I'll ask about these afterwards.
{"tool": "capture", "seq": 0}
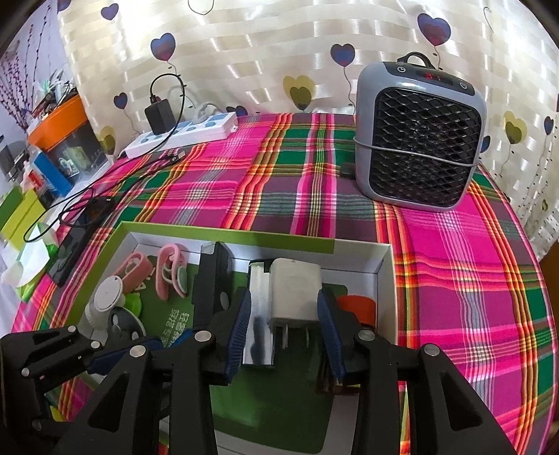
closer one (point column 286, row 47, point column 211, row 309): Point column 211, row 309.
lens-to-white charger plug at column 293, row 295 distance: 125 mm.
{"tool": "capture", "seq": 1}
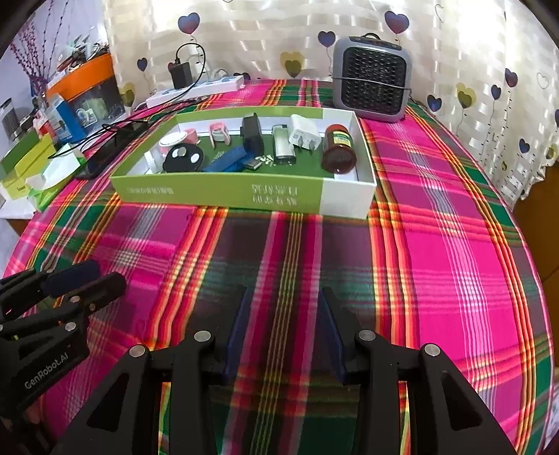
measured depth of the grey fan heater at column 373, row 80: 246 mm.
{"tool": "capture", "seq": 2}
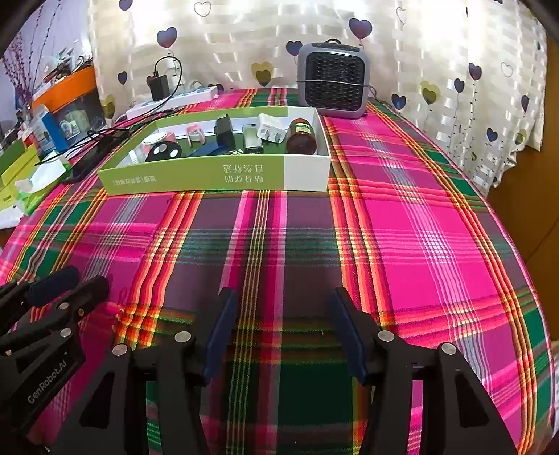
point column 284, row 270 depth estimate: 138 mm.
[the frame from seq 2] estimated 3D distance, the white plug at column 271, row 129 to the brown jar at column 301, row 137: 52 mm.
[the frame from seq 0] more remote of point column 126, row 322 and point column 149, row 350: Point column 126, row 322.
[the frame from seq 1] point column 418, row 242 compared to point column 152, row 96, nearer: Point column 418, row 242.
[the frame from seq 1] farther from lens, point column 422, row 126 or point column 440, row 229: Point column 422, row 126.
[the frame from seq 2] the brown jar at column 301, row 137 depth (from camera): 208 mm.
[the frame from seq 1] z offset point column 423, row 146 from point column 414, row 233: 95 mm.
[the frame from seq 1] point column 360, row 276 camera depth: 135 mm.
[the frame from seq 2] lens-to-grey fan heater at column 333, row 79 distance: 287 mm.
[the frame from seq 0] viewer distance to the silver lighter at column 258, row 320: 131 mm.
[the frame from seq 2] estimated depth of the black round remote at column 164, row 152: 217 mm.
